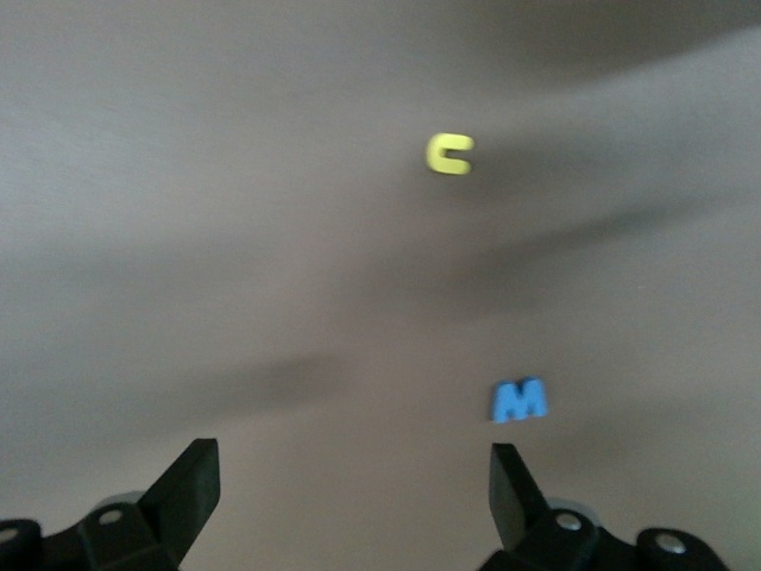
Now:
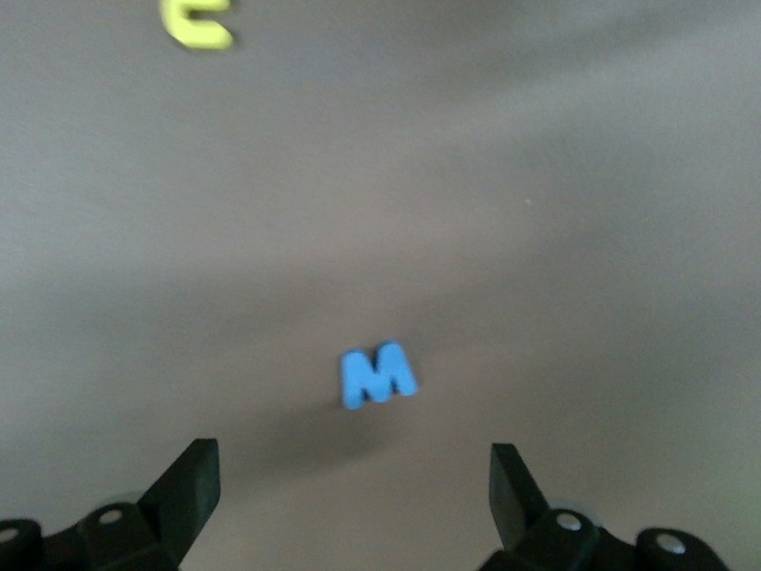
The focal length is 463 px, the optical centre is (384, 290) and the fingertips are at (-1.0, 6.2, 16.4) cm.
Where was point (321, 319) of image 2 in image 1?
[487, 358]
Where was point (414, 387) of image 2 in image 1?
[545, 410]
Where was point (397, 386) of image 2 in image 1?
[533, 409]
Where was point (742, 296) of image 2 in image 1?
out of view
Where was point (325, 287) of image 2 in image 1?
[494, 336]
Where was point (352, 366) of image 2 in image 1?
[504, 393]
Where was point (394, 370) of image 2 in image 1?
[533, 398]
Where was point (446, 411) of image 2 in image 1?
[563, 429]
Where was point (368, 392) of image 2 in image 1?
[511, 412]
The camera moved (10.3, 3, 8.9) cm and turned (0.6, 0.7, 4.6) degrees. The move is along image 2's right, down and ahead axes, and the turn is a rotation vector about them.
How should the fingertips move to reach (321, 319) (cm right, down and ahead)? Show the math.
Match in image 1: (487, 358)
Lens distortion: small
With the camera's turn undone = (487, 358) rotated by (-0.6, -0.7, -4.6) degrees = (487, 355)
Parallax in x = 487 - 321 = 166 px
Pixels from centre = 487 - 384 = 103 px
Depth = (focal length · move right - pixels from centre · move ahead) / parallax = (463 · 10.3 - 103 · 8.9) / 166 = (4768.9 - 916.7) / 166 = 3852.2 / 166 = 23.2 cm
Right of the camera = (x - centre x) · depth / focal length = (321 - 384) · 23.2 / 463 = -3.2 cm
Down from the camera = (y - centre y) · depth / focal length = (319 - 290) · 23.2 / 463 = 1.5 cm
From the fingertips = (right, down, depth) - fingertips = (-3.2, 1.5, 23.2) - (-1.0, 6.2, 16.4) = (-2.2, -4.7, 6.8) cm
If I closed now, would that point be between the fingertips? no
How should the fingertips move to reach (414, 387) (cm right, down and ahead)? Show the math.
Match in image 1: (545, 410)
Lens distortion: small
With the camera's turn undone = (545, 410) rotated by (-0.6, -0.7, -4.6) degrees = (548, 402)
Parallax in x = 548 - 414 = 134 px
Pixels from centre = 548 - 384 = 164 px
Depth = (focal length · move right - pixels from centre · move ahead) / parallax = (463 · 10.3 - 164 · 8.9) / 134 = (4768.9 - 1459.6) / 134 = 3309.3 / 134 = 24.7 cm
Right of the camera = (x - centre x) · depth / focal length = (414 - 384) · 24.7 / 463 = 1.6 cm
Down from the camera = (y - centre y) · depth / focal length = (387 - 290) · 24.7 / 463 = 5.2 cm
From the fingertips = (right, down, depth) - fingertips = (1.6, 5.2, 24.7) - (-1.0, 6.2, 16.4) = (2.6, -1.0, 8.3) cm
If I closed now, would that point be between the fingertips? no
